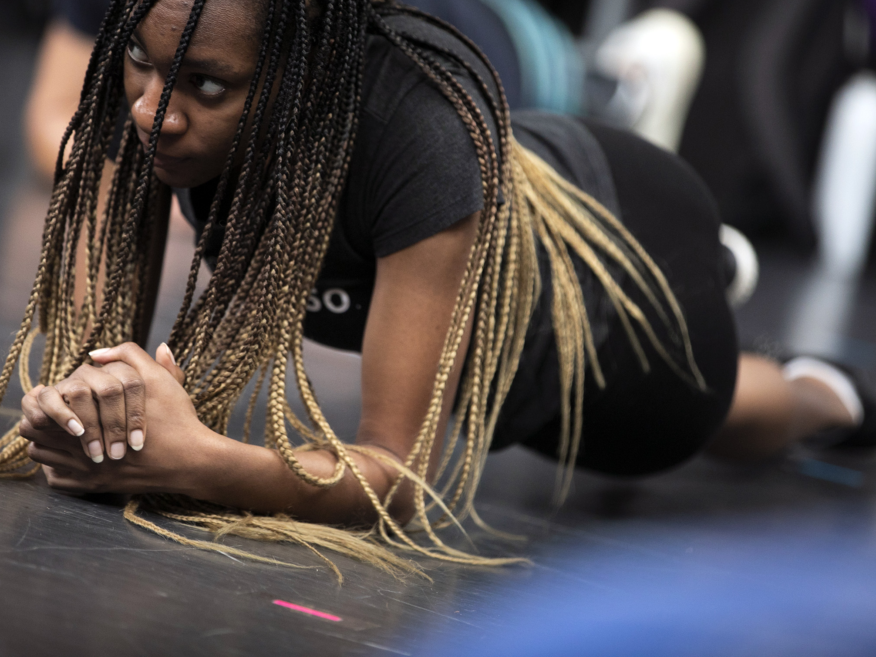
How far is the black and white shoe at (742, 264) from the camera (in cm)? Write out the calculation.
Opposite edges: (725, 224), (735, 309)
Real size parallel to the image plane ≈ 6.9 cm
Apparent size = √((735 − 725)² + (309 − 224)²) = 86 px
Focal length ≈ 5330 px
Distance from the camera = focal length × real size / apparent size = 5330 × 6.9 / 86 = 427.6 cm
